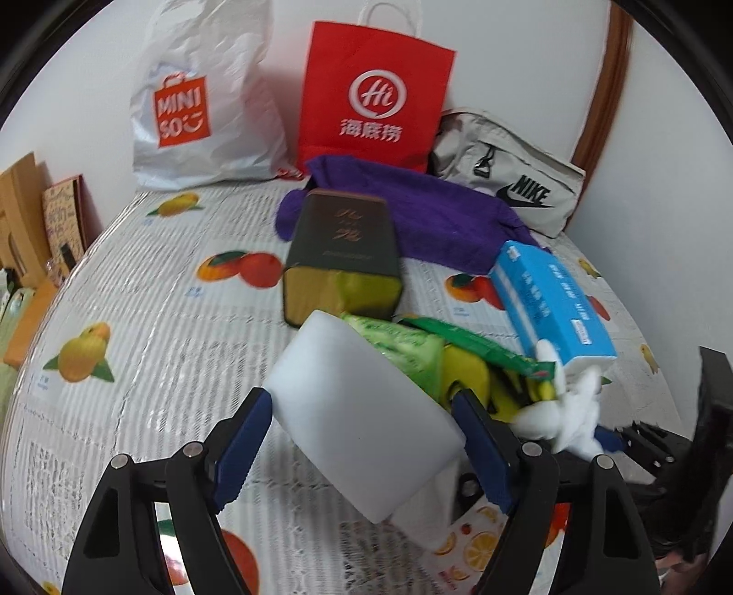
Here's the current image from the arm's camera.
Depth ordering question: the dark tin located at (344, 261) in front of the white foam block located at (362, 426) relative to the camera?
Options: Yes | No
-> No
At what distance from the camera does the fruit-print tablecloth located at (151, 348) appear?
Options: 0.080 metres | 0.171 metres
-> 0.171 metres
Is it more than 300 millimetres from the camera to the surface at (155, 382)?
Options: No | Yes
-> No
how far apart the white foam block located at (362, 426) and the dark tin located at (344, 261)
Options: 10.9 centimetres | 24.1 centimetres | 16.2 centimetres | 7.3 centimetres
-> 10.9 centimetres
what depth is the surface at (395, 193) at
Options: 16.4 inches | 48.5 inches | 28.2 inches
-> 16.4 inches
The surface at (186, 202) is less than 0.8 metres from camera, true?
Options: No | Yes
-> Yes
